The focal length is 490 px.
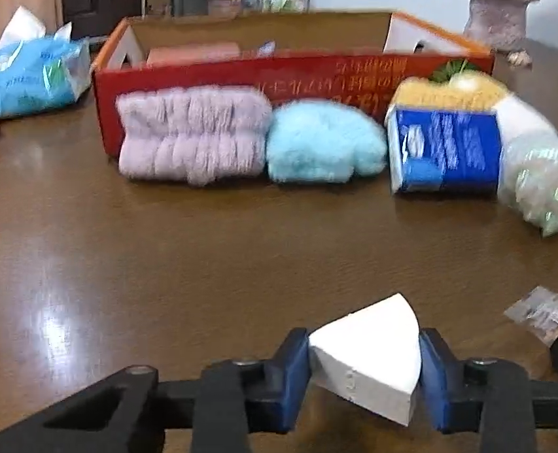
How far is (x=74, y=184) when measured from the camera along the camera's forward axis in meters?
0.328

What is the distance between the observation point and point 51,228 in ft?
0.928

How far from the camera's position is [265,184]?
1.058 feet

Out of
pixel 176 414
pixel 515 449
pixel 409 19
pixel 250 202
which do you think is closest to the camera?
pixel 515 449

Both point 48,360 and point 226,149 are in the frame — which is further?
point 226,149

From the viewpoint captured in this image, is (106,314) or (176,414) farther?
(106,314)

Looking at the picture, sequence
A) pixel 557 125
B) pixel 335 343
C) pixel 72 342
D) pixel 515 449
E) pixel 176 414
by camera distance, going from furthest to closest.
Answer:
1. pixel 557 125
2. pixel 72 342
3. pixel 335 343
4. pixel 176 414
5. pixel 515 449

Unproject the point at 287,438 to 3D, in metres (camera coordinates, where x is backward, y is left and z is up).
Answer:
(-0.166, -0.001, -0.077)

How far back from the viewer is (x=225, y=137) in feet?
1.004

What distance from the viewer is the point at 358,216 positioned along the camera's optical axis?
288 mm

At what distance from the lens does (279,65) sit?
34.3cm

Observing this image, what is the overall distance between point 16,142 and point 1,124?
0.066 metres

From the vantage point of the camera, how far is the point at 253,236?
0.899 feet

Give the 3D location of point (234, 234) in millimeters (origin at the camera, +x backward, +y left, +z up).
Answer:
(-274, 25, -5)

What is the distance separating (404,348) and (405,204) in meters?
0.172

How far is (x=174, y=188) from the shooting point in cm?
31.9

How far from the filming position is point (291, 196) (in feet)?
1.014

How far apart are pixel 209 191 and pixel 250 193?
0.090 ft

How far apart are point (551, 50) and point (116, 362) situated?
0.879m

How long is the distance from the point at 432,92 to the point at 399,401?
265 millimetres

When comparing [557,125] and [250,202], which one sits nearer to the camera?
[250,202]

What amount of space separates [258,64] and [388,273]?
184 mm

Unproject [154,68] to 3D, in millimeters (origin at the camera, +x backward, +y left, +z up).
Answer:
(-323, 90, 108)
